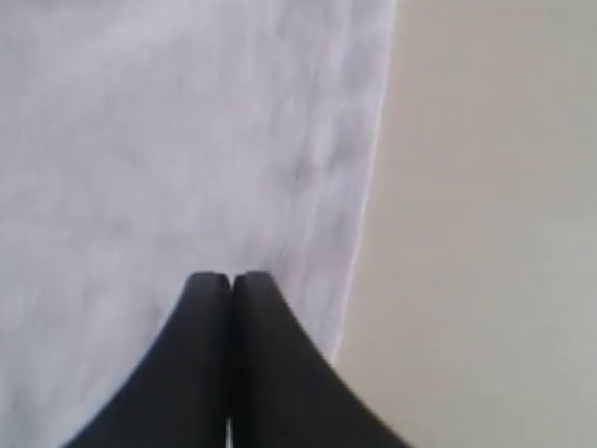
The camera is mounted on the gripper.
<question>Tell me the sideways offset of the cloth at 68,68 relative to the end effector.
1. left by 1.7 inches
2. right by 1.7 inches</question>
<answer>1</answer>
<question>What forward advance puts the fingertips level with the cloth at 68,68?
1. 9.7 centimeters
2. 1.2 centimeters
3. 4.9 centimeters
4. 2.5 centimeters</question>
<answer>1</answer>
